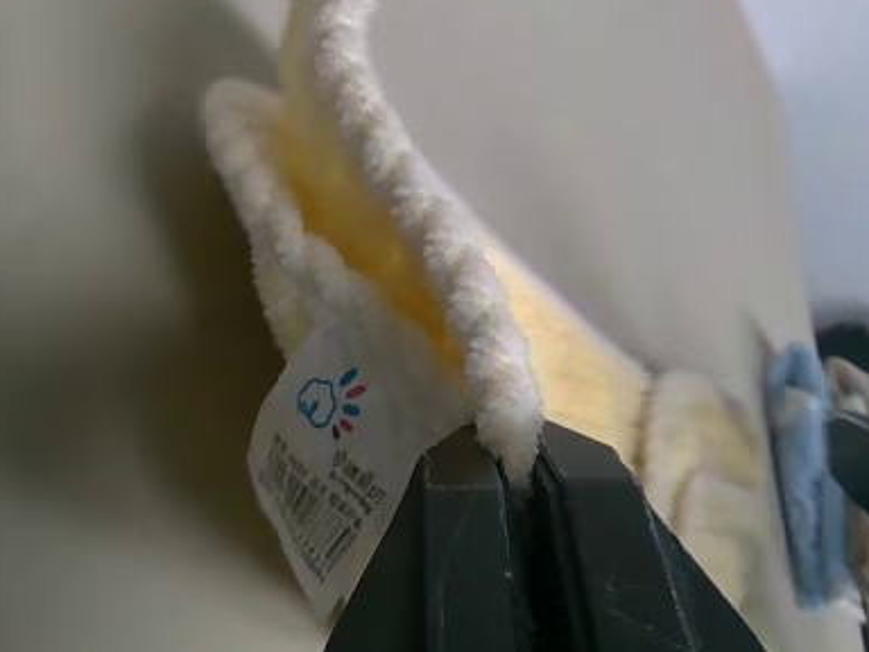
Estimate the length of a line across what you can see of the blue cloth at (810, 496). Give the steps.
True size ≈ 16.6 cm
Edge pixels: (789, 345), (826, 603)
Apparent size = √((826 - 789)² + (603 - 345)²) = 261 px
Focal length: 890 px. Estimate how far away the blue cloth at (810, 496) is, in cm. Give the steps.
Distance = focal length · true size / apparent size = 890 · 16.6 / 261 = 56.6 cm
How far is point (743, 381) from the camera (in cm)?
52.0
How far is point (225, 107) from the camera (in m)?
0.136
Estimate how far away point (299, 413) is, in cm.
11.8
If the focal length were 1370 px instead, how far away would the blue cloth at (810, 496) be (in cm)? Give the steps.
Distance = focal length · true size / apparent size = 1370 · 16.6 / 261 = 87.1 cm
